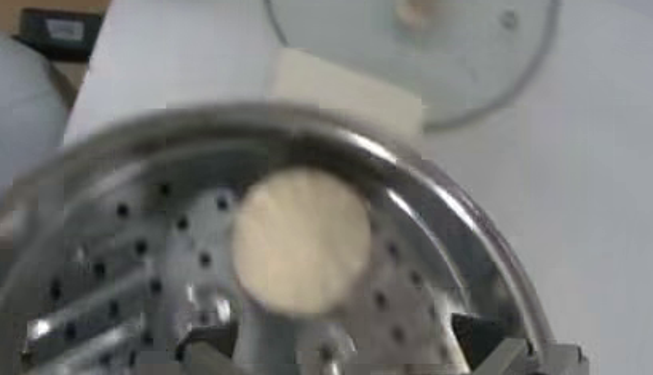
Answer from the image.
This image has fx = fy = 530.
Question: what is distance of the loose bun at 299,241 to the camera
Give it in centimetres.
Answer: 26.4 centimetres

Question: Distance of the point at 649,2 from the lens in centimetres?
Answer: 52.8 centimetres

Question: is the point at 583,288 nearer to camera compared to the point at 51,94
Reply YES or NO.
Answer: YES

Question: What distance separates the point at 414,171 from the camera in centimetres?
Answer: 27.3 centimetres

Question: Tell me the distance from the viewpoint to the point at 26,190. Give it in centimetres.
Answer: 23.8 centimetres

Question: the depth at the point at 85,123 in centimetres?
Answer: 43.4 centimetres

